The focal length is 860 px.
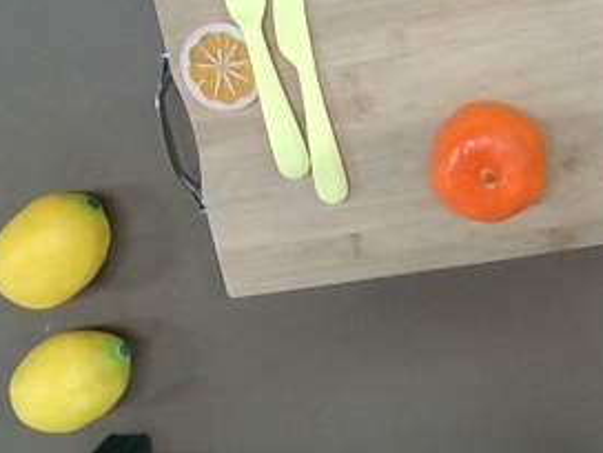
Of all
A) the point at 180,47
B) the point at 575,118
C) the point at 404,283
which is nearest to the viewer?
the point at 575,118

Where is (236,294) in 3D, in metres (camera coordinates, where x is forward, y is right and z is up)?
(0.621, -0.043, -0.045)

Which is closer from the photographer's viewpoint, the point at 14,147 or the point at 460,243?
the point at 460,243

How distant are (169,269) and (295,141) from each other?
140mm

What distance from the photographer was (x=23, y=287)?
60.3 centimetres

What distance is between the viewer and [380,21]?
0.54 metres

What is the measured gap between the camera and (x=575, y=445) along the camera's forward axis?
2.038ft

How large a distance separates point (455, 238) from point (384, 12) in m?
0.16

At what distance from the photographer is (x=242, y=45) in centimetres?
55.6

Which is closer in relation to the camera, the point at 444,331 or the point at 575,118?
the point at 575,118

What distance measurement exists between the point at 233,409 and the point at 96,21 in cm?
29.3

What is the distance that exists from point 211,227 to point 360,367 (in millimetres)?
146

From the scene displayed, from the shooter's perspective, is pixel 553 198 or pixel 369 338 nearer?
pixel 553 198

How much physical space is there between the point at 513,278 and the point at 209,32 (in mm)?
262

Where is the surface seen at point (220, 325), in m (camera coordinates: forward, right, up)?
(0.646, -0.055, -0.069)

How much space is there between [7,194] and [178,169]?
0.12m

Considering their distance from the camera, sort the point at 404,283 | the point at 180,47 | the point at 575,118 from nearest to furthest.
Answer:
the point at 575,118, the point at 180,47, the point at 404,283

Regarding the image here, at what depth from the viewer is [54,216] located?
59.9 centimetres

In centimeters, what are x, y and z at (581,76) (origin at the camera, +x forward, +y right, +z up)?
(52.1, 17.7, 9.4)

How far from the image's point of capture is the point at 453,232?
573 mm

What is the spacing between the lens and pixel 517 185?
0.49m

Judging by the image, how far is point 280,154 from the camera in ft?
1.88

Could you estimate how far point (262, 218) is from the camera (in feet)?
1.96
